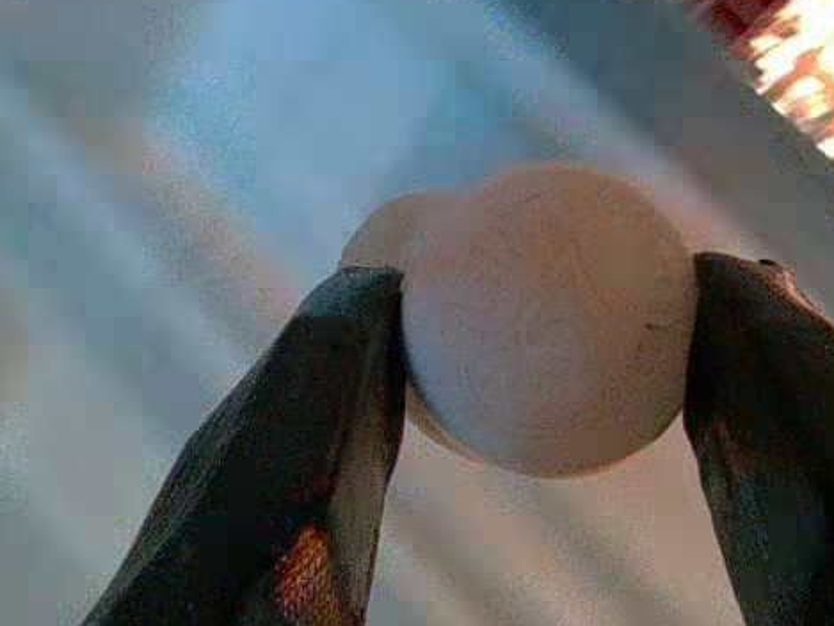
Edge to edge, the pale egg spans 4 cm.
